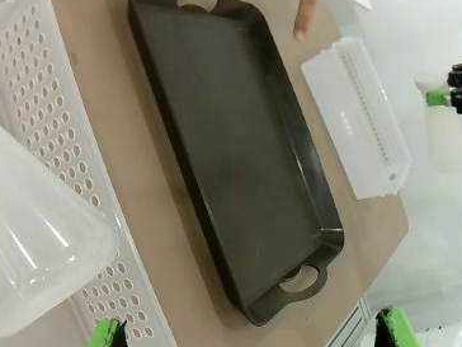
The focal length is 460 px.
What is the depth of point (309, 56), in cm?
82.8
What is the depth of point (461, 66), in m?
0.643
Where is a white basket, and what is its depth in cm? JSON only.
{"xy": [343, 80], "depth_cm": 74.9}
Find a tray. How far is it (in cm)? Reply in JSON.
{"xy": [239, 134], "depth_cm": 55.9}
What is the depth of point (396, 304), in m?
1.802
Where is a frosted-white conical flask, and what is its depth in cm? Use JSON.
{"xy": [27, 242], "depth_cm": 23.3}
